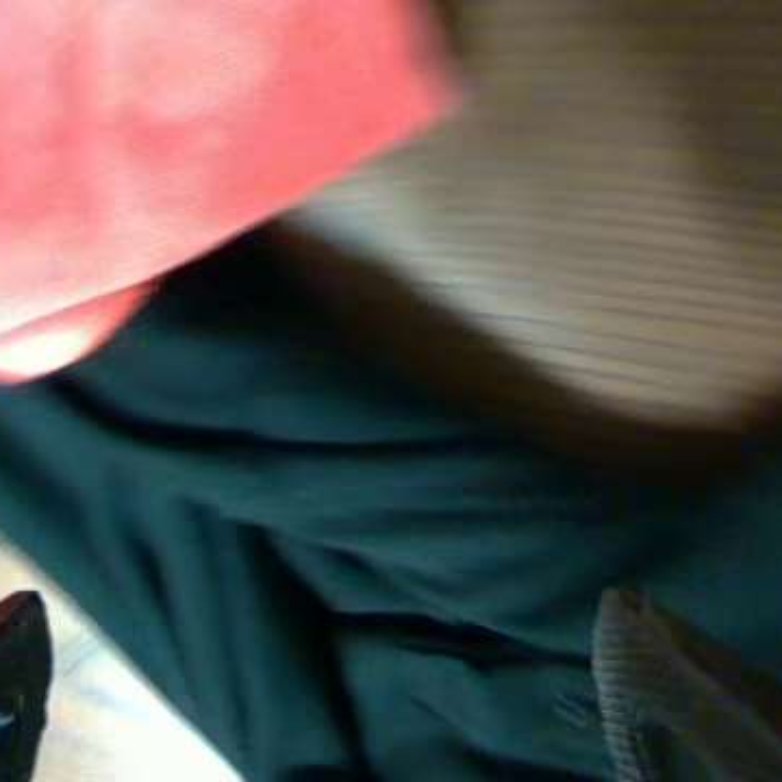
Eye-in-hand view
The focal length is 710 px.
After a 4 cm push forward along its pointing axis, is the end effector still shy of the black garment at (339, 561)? Yes.
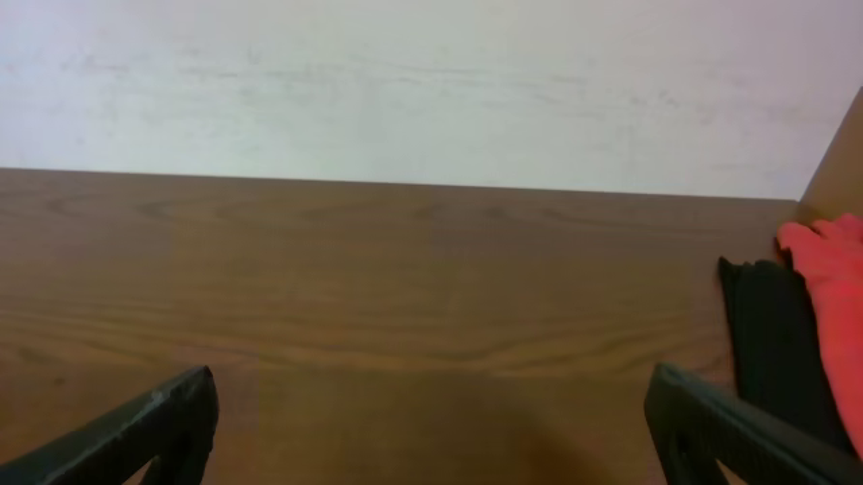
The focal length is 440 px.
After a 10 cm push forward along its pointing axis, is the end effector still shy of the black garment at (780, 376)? Yes.
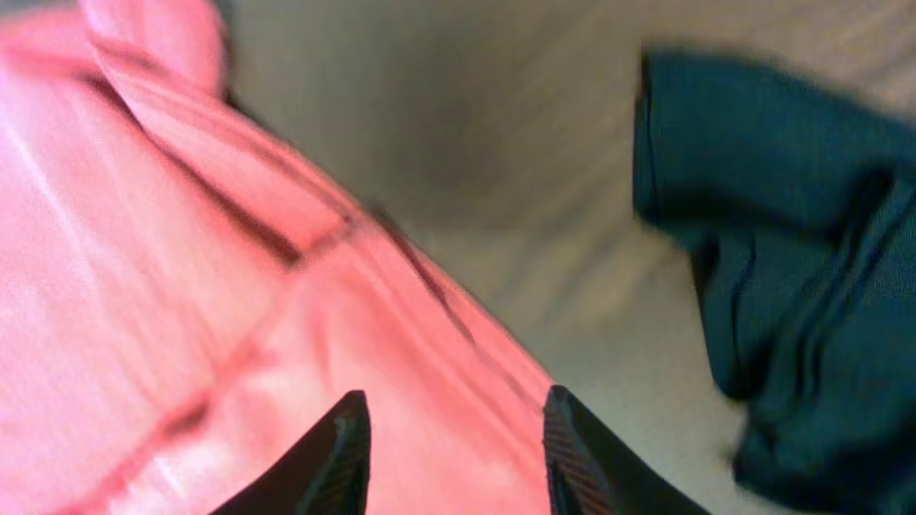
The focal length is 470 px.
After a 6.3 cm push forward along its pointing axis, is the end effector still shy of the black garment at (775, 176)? Yes.
